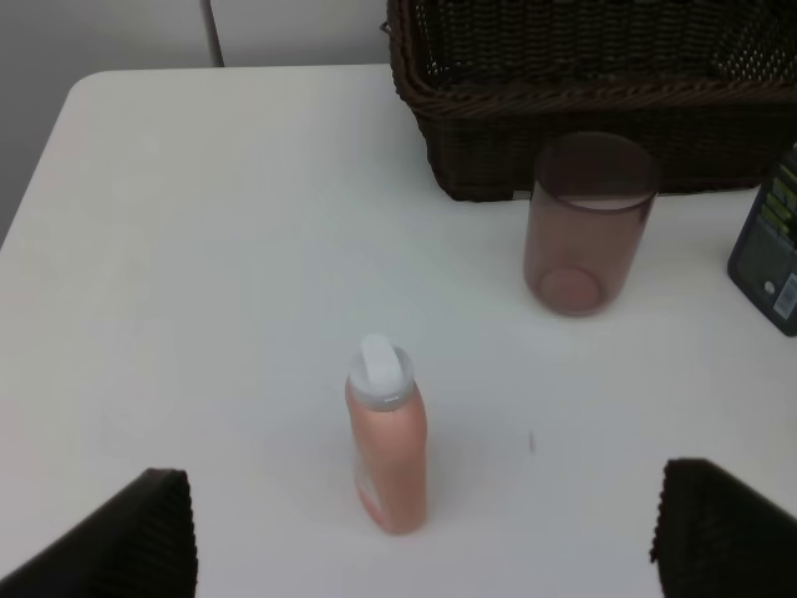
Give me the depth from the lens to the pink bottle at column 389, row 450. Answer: Close to 32 cm.
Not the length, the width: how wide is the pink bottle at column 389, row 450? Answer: Something like 3 cm.
